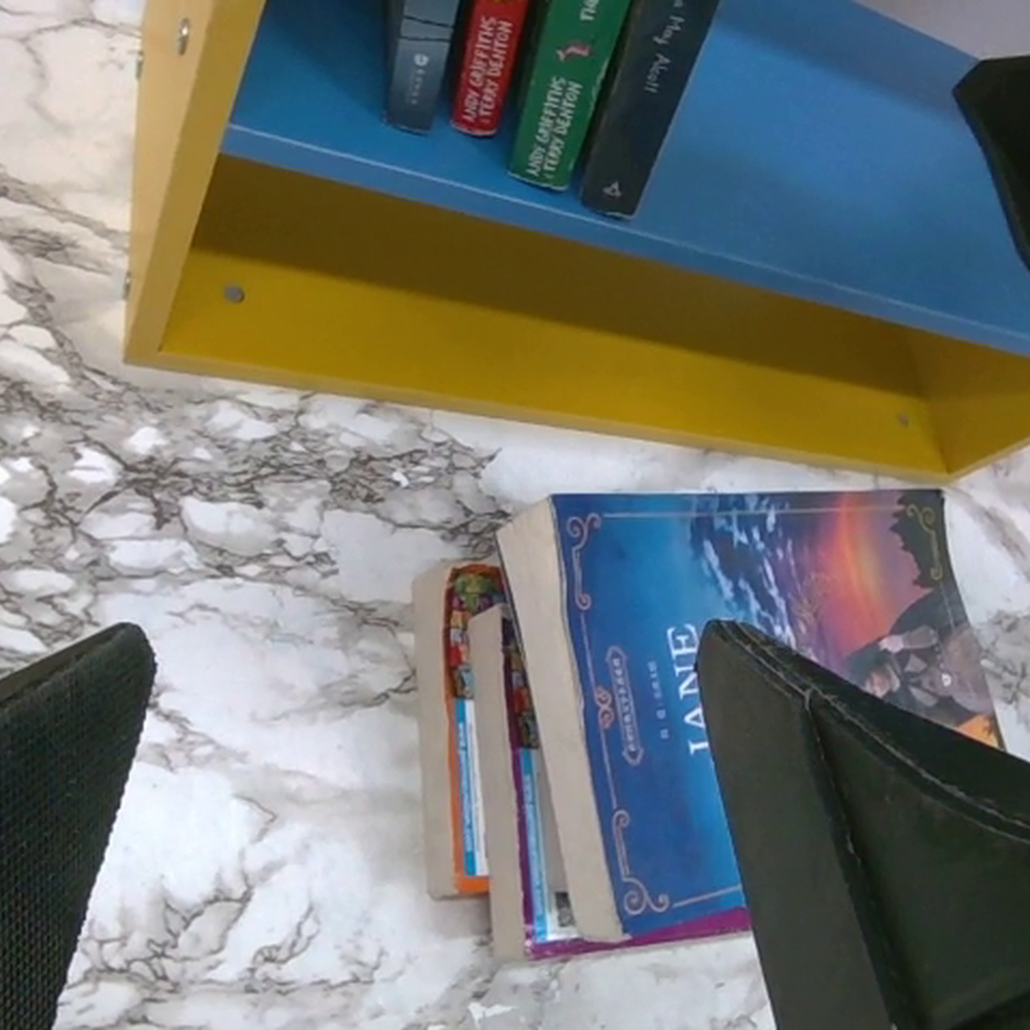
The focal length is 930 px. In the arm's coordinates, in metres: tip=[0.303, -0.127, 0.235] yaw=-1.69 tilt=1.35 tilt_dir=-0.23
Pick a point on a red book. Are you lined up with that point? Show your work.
Red book: pixel (488, 76)
Where the gripper would land, going straight down: (178, 825)
Error right in the picture ≈ 0.041 m
Error up in the picture ≈ 0.209 m
Picture right, in the arm's axes = (cos(yaw), sin(yaw)) = (cos(-1.69), sin(-1.69)) = (-0.119, -0.993)
Picture up, in the arm's axes = (-sin(yaw), cos(yaw)) = (0.993, -0.119)
Move = error right × picture right + error up × picture up = 0.041 × (-0.119, -0.993) + 0.209 × (0.993, -0.119) = (0.203, -0.066) m
New position = tip + move = (0.303, -0.127) + (0.203, -0.066) = (0.506, -0.193) m
Distance to move = √(0.203² + (-0.066)²) = 0.213 m
Lined up (within 0.02 m)? 0.213 ≥ 0.02, so no
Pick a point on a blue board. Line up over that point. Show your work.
Blue board: pixel (822, 194)
Where the gripper would land, going straight down: (178, 825)
Error right in the picture ≈ 0.219 m
Error up in the picture ≈ 0.257 m
Picture right, in the arm's axes = (cos(yaw), sin(yaw)) = (cos(-1.69), sin(-1.69)) = (-0.119, -0.993)
Picture up, in the arm's axes = (-sin(yaw), cos(yaw)) = (0.993, -0.119)
Move = error right × picture right + error up × picture up = 0.219 × (-0.119, -0.993) + 0.257 × (0.993, -0.119) = (0.229, -0.248) m
New position = tip + move = (0.303, -0.127) + (0.229, -0.248) = (0.532, -0.375) m
Distance to move = √(0.229² + (-0.248)²) = 0.338 m
Lined up before moving (within 0.02 m)? 0.338 ≥ 0.02, so no
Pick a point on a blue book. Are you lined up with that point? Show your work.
Blue book: pixel (822, 567)
Where the gripper would land, going straight down: (178, 825)
Error right in the picture ≈ 0.226 m
Error up in the picture ≈ 0.099 m
Picture right, in the arm's axes = (cos(yaw), sin(yaw)) = (cos(-1.69), sin(-1.69)) = (-0.119, -0.993)
Picture up, in the arm's axes = (-sin(yaw), cos(yaw)) = (0.993, -0.119)
Move = error right × picture right + error up × picture up = 0.226 × (-0.119, -0.993) + 0.099 × (0.993, -0.119) = (0.071, -0.236) m
New position = tip + move = (0.303, -0.127) + (0.071, -0.236) = (0.374, -0.363) m
Distance to move = √(0.071² + (-0.236)²) = 0.246 m
Lined up (within 0.02 m)? 0.246 ≥ 0.02, so no
